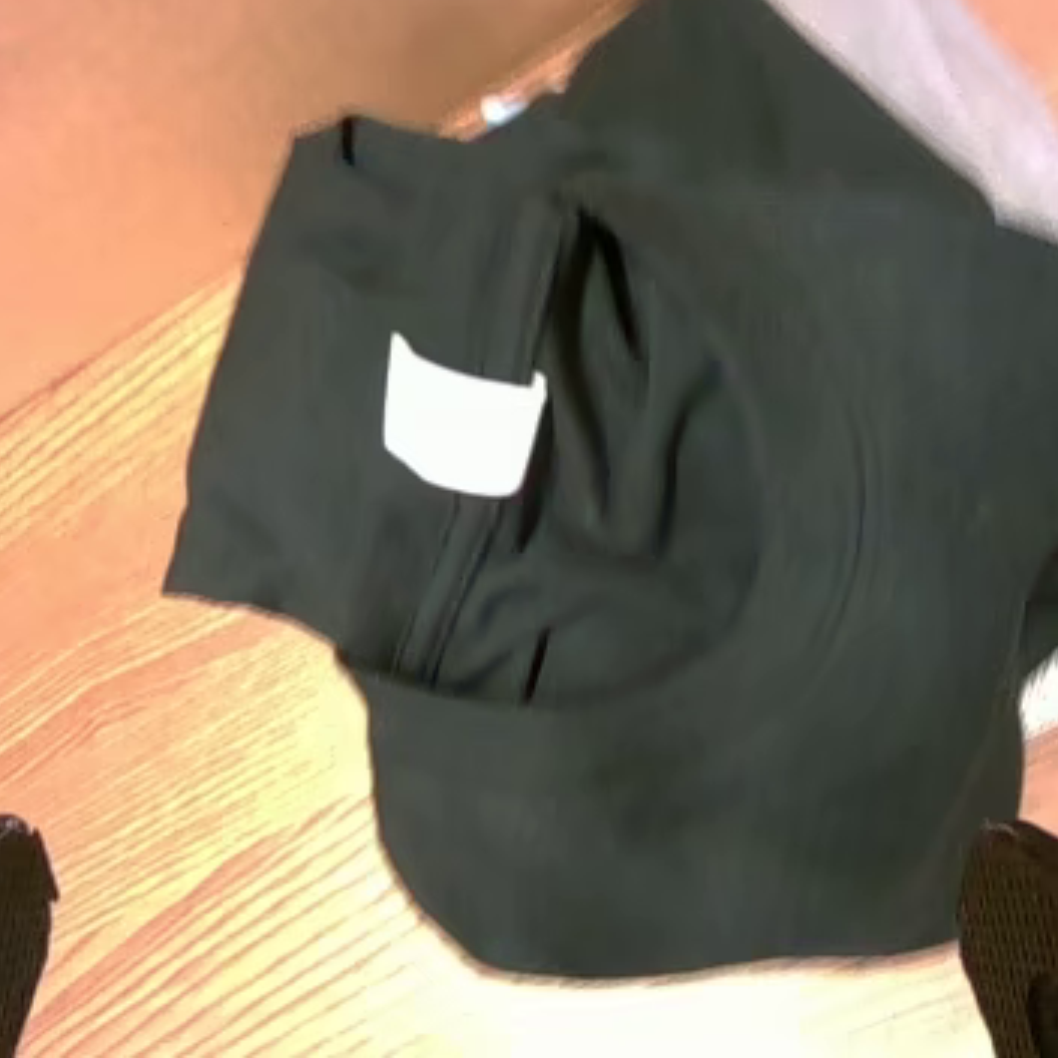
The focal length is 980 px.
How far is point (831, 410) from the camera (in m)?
0.259
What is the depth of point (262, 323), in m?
0.281
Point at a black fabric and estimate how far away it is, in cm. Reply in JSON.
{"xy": [686, 650], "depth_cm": 26.0}
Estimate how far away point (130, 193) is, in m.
0.407
